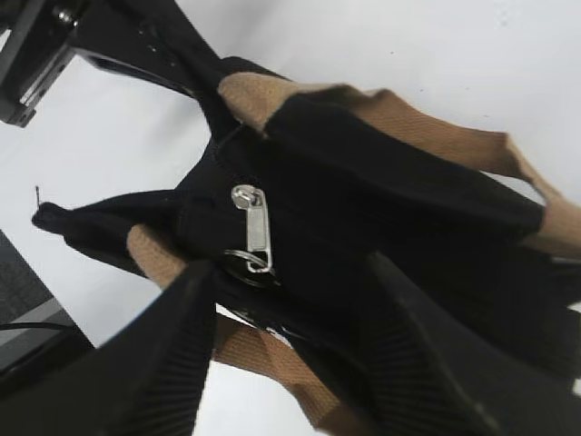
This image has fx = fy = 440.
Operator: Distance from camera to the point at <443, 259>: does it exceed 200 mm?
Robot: no
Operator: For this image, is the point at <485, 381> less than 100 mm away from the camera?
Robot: yes
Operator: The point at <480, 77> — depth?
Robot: about 323 mm
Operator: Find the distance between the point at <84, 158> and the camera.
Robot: about 361 mm
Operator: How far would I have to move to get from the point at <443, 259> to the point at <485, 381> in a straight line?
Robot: about 85 mm
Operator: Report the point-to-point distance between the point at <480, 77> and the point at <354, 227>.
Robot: about 228 mm
